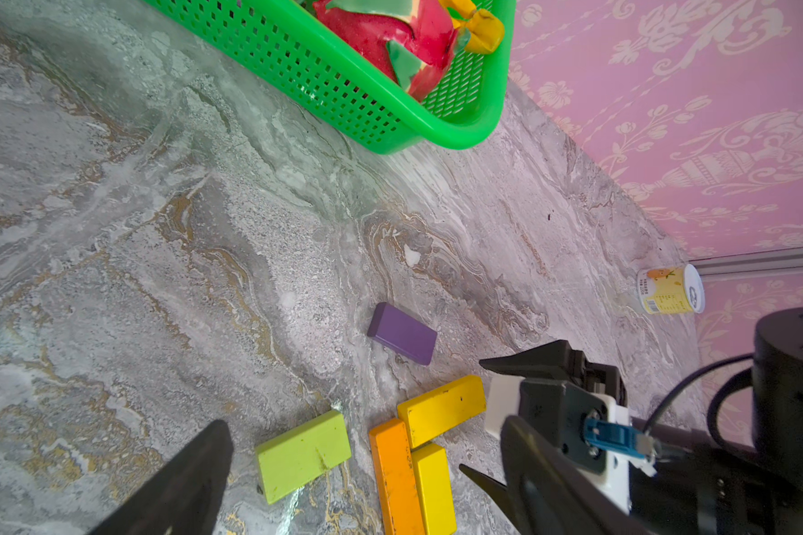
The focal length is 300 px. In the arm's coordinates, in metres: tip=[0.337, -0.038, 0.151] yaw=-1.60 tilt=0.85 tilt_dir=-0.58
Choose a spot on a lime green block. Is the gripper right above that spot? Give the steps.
Lime green block: pixel (303, 455)
Going straight down, the gripper lands at: (266, 378)
Error right in the image: about 0.023 m
Error up in the image: about -0.045 m
Image right, in the arm's axes = (cos(yaw), sin(yaw)) = (cos(-1.60), sin(-1.60)) = (-0.029, -1.000)
Image up, in the arm's axes = (-sin(yaw), cos(yaw)) = (1.000, -0.029)
Move = error right * image right + error up * image up = 0.023 * (-0.029, -1.000) + (-0.045) * (1.000, -0.029) = (-0.046, -0.022) m
Goal = tip + move = (0.337, -0.038) + (-0.046, -0.022) = (0.291, -0.060) m
Distance to move = sqrt((-0.046)^2 + (-0.022)^2) = 0.051 m
Lined up (within 0.02 m)? 0.051 >= 0.02, so no
